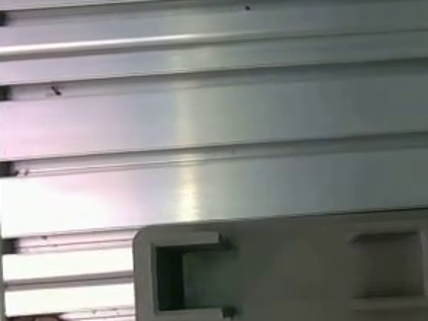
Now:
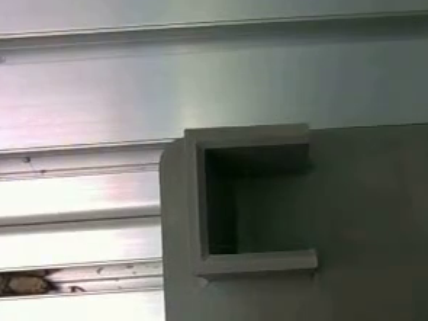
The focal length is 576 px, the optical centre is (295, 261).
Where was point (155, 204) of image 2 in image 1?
[130, 269]
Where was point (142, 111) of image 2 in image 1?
[121, 207]
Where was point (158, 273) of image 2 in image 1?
[133, 314]
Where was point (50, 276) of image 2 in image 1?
[61, 316]
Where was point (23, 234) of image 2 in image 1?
[43, 290]
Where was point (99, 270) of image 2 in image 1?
[94, 312]
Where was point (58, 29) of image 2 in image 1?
[64, 153]
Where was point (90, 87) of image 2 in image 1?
[86, 192]
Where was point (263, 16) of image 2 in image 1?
[200, 143]
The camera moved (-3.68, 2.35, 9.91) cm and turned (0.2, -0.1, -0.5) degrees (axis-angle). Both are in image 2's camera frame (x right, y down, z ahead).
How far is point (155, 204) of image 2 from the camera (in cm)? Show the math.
Match in image 1: (130, 269)
Lens distortion: small
Corrected for the turn = (130, 269) rotated by (-0.2, 0.1, 0.5) degrees = (131, 270)
Disparity in y = 270 - 204 = 66 px
Pixels from centre = 270 - 261 = 9 px
Depth = (focal length * move down - pixels from centre * move ahead) / disparity = (576 * 2.35 - 9 * 9.91) / 66 = (1353.6 - 89.19) / 66 = 1264.41 / 66 = 19.2 cm
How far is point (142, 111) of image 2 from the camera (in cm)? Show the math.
Match in image 1: (121, 207)
Lens distortion: small
Corrected for the turn = (121, 207) rotated by (-0.2, 0.1, 0.5) degrees = (123, 208)
Disparity in y = 208 - 111 = 97 px
Pixels from centre = 208 - 261 = -53 px
Depth = (focal length * move down - pixels from centre * move ahead) / disparity = (576 * 2.35 - (-53) * 9.91) / 97 = (1353.6 - (-525.23)) / 97 = 1878.83 / 97 = 19.4 cm
